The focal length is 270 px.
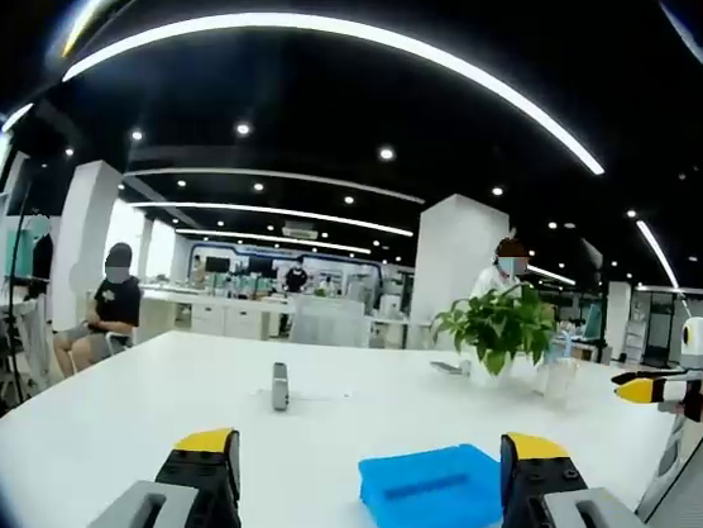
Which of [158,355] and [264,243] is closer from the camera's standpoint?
[158,355]

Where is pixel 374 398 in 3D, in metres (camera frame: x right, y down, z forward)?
(0.053, 0.318, 0.577)

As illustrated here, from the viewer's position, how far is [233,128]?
264.9 cm

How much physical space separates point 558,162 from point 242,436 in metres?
3.304

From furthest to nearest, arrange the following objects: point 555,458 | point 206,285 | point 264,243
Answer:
point 264,243 → point 206,285 → point 555,458

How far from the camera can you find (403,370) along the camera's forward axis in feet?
2.777

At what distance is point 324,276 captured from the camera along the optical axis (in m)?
5.364

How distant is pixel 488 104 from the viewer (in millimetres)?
1822

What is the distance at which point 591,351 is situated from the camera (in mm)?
1625

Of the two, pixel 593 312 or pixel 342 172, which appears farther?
pixel 342 172

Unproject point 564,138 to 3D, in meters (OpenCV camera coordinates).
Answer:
(1.594, -1.074, 1.418)

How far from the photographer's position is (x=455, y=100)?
75.63 inches

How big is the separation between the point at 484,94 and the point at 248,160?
2.957m

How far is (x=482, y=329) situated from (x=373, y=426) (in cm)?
42.9

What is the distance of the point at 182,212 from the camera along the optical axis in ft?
16.476

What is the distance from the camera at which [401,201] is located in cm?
441.8

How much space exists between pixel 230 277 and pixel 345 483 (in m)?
5.527
